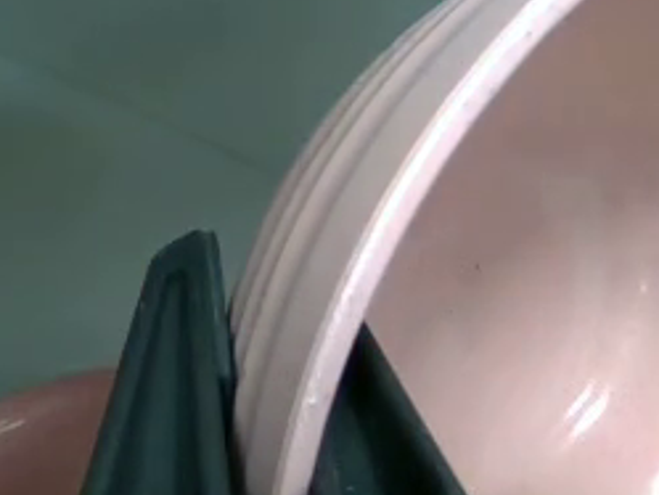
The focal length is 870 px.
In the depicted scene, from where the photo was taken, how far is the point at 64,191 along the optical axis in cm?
50.0

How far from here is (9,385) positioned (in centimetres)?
37.9

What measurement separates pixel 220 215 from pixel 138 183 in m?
0.06

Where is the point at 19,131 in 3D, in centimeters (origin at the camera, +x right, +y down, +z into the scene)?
(-20.1, -7.6, 55.1)

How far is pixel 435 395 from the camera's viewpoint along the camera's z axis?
17.5 centimetres

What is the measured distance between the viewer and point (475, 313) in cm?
17.8

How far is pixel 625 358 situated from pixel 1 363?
0.953 feet

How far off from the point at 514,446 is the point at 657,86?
2.99 inches

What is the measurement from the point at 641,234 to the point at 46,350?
289 millimetres

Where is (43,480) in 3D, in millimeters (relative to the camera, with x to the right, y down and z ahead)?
(-110, 90, 320)

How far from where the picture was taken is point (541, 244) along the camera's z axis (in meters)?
0.18

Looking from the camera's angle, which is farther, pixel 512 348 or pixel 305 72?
pixel 305 72

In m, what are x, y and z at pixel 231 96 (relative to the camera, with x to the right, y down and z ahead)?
(-0.055, -0.083, 0.489)

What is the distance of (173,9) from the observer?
1.597ft

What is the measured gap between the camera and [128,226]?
1.551ft

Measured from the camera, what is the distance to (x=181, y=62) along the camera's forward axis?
0.50 meters

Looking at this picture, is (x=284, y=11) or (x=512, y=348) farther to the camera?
(x=284, y=11)

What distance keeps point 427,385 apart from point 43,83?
494 mm

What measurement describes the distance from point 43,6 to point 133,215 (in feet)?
0.58

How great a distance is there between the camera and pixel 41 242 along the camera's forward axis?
1.516ft
